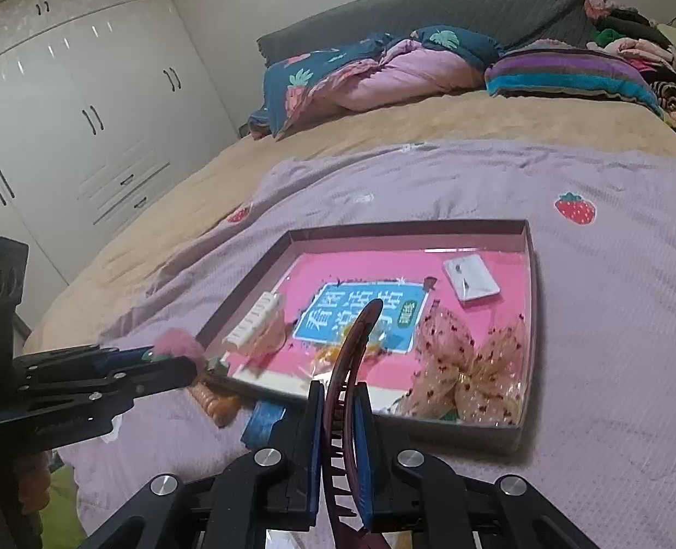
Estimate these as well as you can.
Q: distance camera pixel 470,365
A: 213 mm.
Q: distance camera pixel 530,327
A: 216 mm.
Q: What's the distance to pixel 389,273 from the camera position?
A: 365 mm, roughly.
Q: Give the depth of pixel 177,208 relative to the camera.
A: 1044 mm, roughly.
